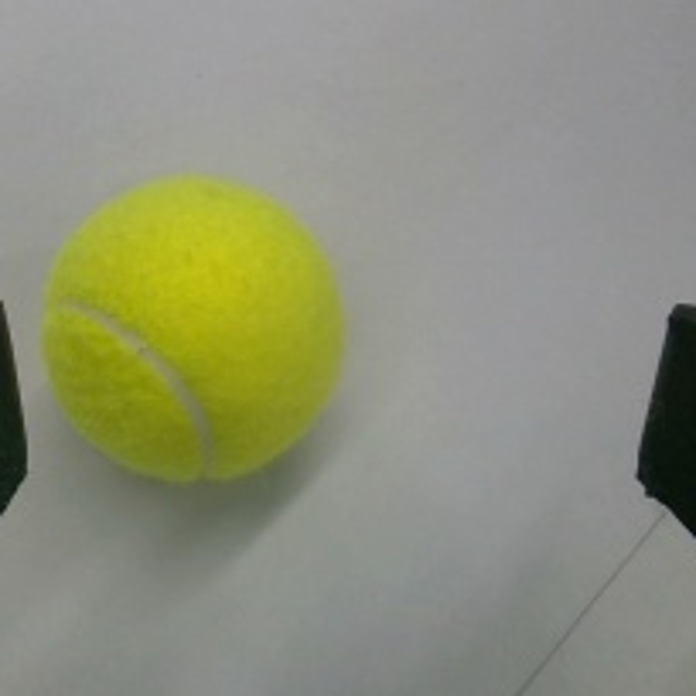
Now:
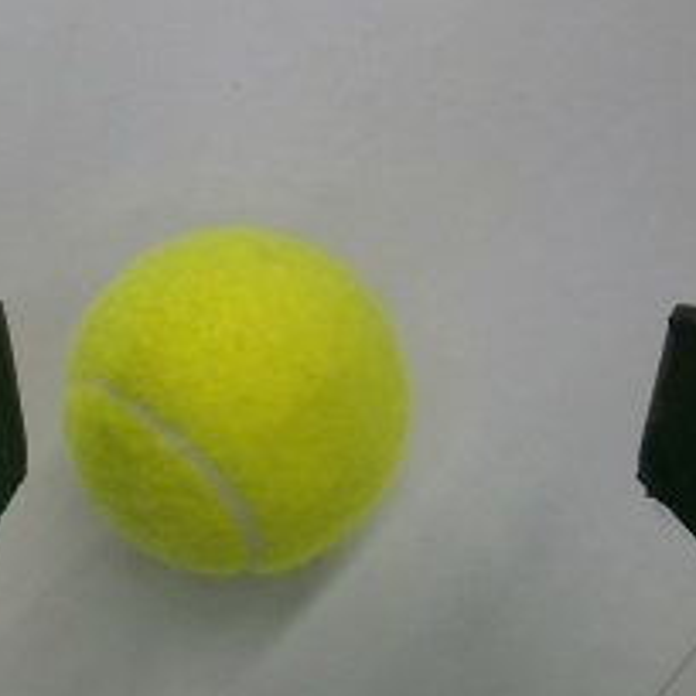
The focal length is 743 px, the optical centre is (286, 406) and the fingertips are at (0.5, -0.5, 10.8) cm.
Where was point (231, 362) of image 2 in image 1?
[181, 274]
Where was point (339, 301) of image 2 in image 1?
[275, 229]
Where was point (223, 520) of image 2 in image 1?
[178, 413]
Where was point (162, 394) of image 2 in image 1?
[123, 304]
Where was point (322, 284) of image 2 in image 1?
[261, 217]
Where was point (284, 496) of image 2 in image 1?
[232, 391]
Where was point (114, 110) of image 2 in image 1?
[89, 97]
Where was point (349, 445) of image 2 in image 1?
[287, 347]
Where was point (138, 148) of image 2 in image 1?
[111, 129]
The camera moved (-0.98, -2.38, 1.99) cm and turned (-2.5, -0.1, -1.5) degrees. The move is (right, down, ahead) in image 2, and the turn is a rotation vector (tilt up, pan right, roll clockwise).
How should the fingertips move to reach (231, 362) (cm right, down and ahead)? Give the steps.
Same point in image 1: (181, 274)
Lens distortion: small
With the camera's turn undone = (181, 274) rotated by (2.5, 0.1, 1.5) degrees = (185, 238)
Parallax in y = 238 - 362 = -124 px
Pixels from centre = 238 - 406 = -168 px
Depth = (focal length × move down - pixels from centre × move ahead) / parallax = (743 × (-2.38) - (-168) × 1.99) / (-124) = (-1768.34 - (-334.32)) / (-124) = -1434.02 / (-124) = 11.6 cm
Right of the camera = (x - centre x) × depth / focal length = (231 - 286) × 11.6 / 743 = -0.9 cm
Down from the camera = (y - centre y) × depth / focal length = (362 - 406) × 11.6 / 743 = -0.7 cm
From the fingertips = (right, down, depth) - fingertips = (-0.9, -0.7, 11.6) - (0.5, -0.5, 10.8) = (-1.4, -0.2, 0.8) cm
Is that point where the fingertips would close? maybe
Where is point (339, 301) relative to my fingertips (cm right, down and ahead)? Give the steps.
Same point in image 1: (275, 229)
Lens distortion: small
With the camera's turn undone = (275, 229) rotated by (2.5, 0.1, 1.5) degrees = (281, 194)
Parallax in y = 194 - 301 = -107 px
Pixels from centre = 194 - 406 = -212 px
Depth = (focal length × move down - pixels from centre × move ahead) / parallax = (743 × (-2.38) - (-212) × 1.99) / (-107) = (-1768.34 - (-421.88)) / (-107) = -1346.46 / (-107) = 12.6 cm
Right of the camera = (x - centre x) × depth / focal length = (339 - 286) × 12.6 / 743 = 0.9 cm
Down from the camera = (y - centre y) × depth / focal length = (301 - 406) × 12.6 / 743 = -1.8 cm
From the fingertips = (right, down, depth) - fingertips = (0.9, -1.8, 12.6) - (0.5, -0.5, 10.8) = (0.4, -1.3, 1.8) cm
Is that point where the fingertips would close? no
